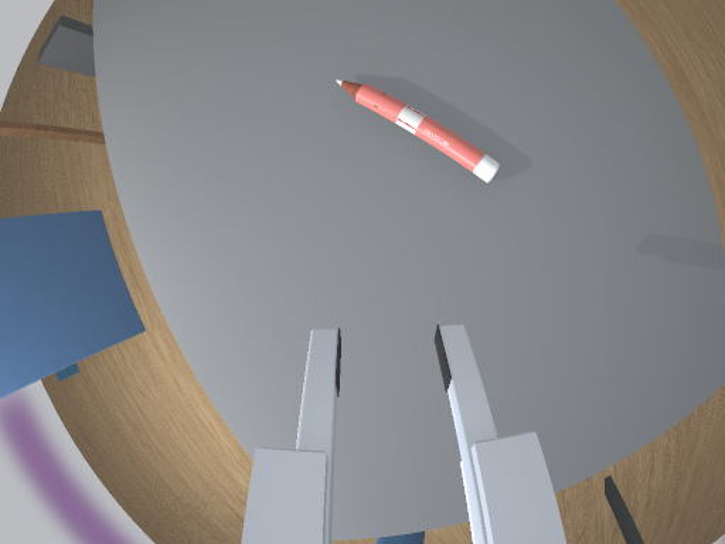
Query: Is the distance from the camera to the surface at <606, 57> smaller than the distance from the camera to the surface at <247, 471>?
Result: yep
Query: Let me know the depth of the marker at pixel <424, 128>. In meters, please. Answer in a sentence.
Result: The camera is 0.173 m from the marker at pixel <424, 128>.
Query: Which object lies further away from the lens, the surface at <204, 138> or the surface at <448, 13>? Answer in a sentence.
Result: The more distant is the surface at <204, 138>.
